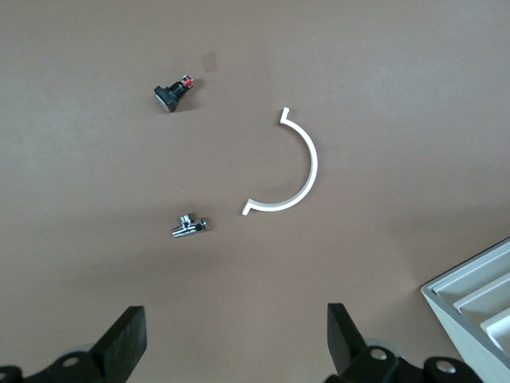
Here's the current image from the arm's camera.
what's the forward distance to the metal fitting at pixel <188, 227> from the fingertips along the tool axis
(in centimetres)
About 37.8 cm, forward only.

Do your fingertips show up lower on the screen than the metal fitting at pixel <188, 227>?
Yes.

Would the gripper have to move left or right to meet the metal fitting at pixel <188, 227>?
Easy: left.

